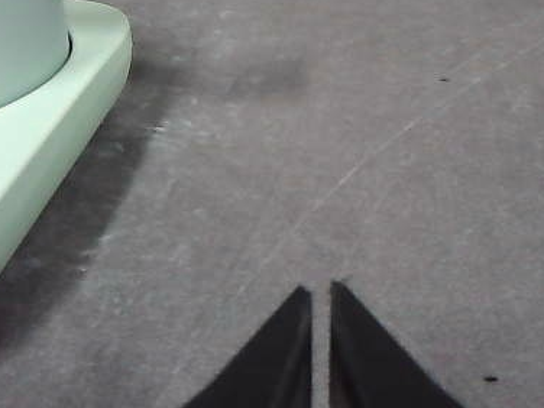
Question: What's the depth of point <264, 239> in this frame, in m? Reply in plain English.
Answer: Point <264, 239> lies at roughly 0.313 metres from the camera.

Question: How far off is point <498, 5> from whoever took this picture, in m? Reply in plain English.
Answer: Measured from the camera, point <498, 5> is 0.547 metres away.

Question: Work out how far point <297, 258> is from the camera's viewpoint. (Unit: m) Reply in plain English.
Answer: Along the camera's viewing axis, point <297, 258> is 0.303 metres out.

